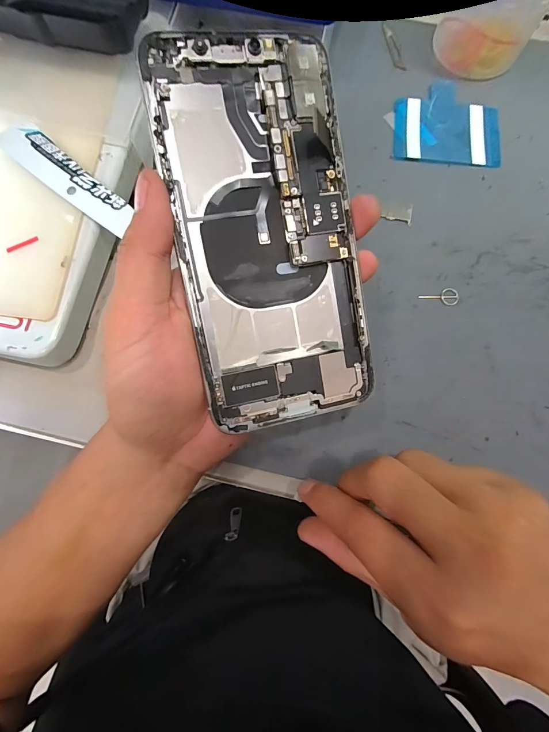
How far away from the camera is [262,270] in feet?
0.48

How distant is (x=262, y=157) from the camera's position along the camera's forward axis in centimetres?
14.2

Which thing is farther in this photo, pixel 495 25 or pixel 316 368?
pixel 495 25

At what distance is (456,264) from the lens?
218 mm

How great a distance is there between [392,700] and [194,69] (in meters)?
0.39

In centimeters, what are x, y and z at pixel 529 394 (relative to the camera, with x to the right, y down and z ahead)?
(15.0, 1.7, 20.0)

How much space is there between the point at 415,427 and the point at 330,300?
96 millimetres

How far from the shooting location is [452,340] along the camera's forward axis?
209mm

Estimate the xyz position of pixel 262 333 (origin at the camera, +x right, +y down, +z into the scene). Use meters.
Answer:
(-0.005, -0.014, 0.148)

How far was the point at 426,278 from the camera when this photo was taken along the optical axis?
0.22 meters

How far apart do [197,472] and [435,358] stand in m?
0.15

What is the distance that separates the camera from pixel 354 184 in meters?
0.23

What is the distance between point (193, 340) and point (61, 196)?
0.15 m

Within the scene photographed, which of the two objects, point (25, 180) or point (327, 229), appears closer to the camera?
point (327, 229)

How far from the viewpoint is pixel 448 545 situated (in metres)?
0.13

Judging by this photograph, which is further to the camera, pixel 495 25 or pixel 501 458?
pixel 495 25

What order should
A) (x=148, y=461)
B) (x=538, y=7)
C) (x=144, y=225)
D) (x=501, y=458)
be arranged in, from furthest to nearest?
(x=538, y=7) > (x=501, y=458) > (x=148, y=461) > (x=144, y=225)

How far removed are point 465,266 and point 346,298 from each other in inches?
4.52

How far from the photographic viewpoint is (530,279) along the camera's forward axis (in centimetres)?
21.5

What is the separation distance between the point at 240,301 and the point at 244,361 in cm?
2.5

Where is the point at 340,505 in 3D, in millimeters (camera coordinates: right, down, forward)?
(30, 63, 153)

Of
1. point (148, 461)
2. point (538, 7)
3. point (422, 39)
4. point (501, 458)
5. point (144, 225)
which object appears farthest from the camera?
point (422, 39)

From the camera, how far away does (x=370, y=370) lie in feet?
0.51
